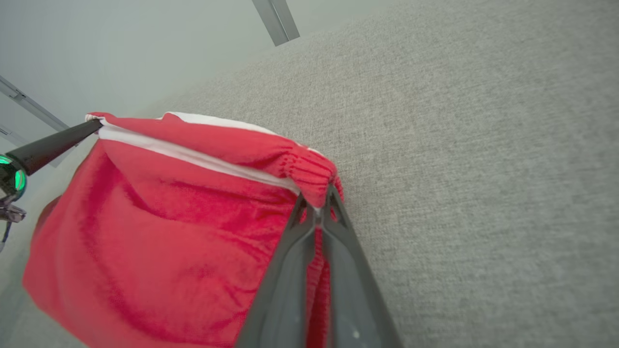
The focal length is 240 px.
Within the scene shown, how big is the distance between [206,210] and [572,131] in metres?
0.179

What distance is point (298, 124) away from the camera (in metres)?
0.169

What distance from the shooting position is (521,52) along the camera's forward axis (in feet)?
0.426

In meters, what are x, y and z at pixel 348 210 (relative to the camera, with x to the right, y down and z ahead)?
(0.019, 0.018, 0.115)

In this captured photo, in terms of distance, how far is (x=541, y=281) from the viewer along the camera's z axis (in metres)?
0.074

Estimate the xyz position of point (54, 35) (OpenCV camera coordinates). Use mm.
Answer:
(-743, -404, 654)

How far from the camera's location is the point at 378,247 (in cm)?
10.0

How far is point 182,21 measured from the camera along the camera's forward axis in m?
0.600

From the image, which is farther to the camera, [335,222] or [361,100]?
[361,100]

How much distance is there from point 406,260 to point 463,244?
22 mm

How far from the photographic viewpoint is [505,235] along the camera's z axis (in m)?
0.085

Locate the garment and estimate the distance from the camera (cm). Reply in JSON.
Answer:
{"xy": [159, 223], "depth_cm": 14.0}

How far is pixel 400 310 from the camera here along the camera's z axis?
0.085 m

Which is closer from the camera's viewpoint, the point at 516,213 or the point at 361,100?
the point at 516,213

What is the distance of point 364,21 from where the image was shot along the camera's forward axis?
9.60 inches

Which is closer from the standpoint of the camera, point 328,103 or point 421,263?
point 421,263

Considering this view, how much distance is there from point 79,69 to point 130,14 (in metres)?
0.327

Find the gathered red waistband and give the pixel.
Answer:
(316, 179)
